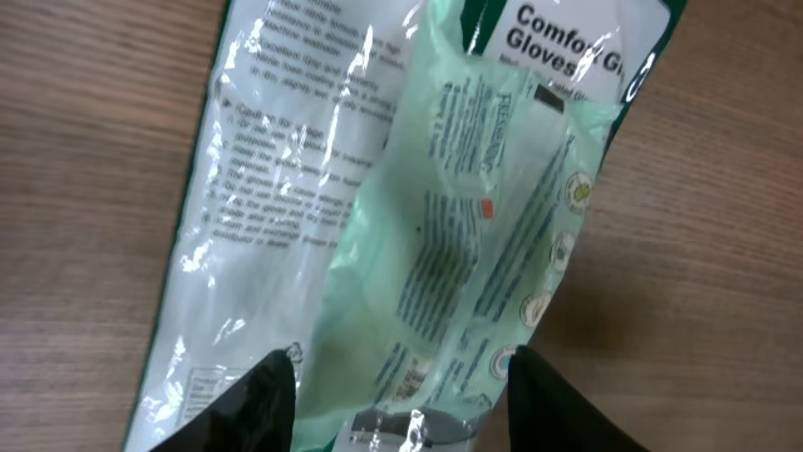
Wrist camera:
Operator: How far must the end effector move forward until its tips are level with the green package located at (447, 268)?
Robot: About 21 millimetres.
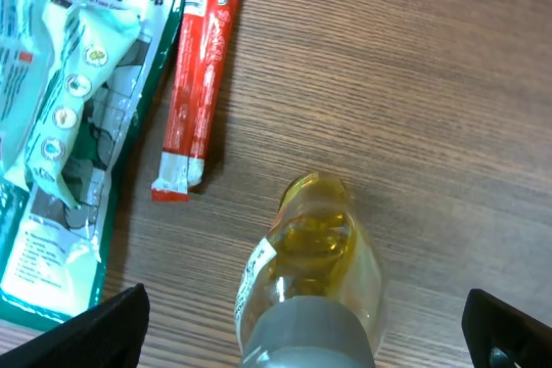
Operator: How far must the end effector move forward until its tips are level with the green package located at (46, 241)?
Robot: About 110 millimetres.
